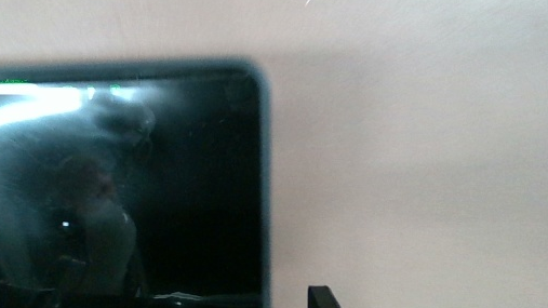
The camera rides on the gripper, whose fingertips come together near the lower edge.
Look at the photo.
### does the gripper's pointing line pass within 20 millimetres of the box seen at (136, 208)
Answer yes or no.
no

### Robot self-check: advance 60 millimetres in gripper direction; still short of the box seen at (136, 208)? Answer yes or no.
yes

